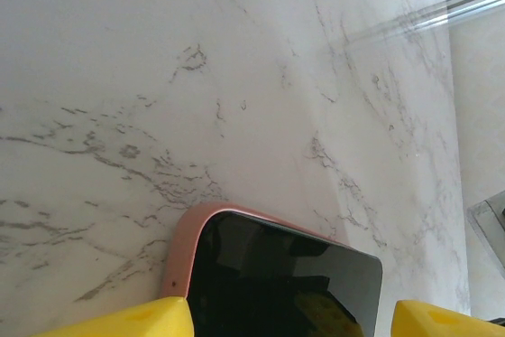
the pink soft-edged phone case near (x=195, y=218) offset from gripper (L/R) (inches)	1 left
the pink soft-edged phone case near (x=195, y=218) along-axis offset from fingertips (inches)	1
